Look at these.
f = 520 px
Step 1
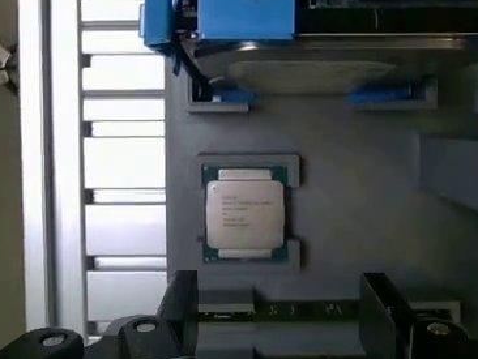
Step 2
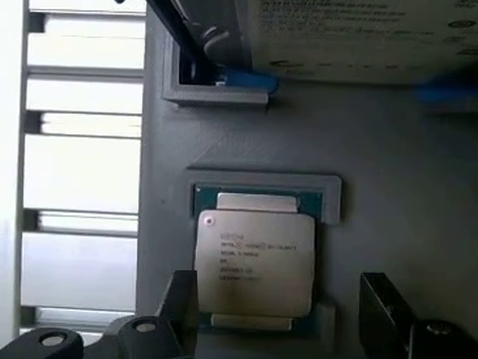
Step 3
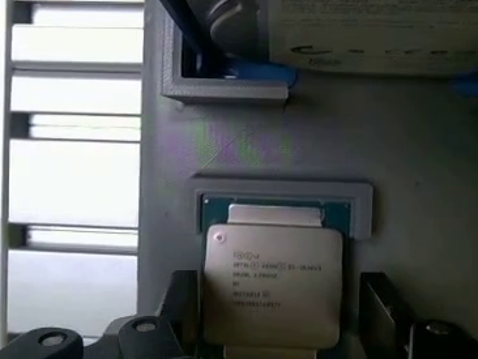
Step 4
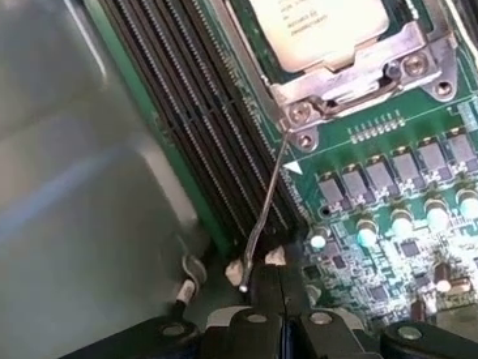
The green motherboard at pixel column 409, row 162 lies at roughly 19.5 cm from the camera.
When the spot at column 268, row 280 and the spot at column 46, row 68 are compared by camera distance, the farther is the spot at column 46, row 68.
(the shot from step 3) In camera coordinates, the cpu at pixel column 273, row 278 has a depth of 15.5 cm.
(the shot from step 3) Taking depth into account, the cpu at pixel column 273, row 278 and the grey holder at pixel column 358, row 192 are 3.6 cm apart.
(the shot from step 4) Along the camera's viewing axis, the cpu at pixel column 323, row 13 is 18.0 cm out.
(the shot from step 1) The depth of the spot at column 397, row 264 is 29.4 cm.
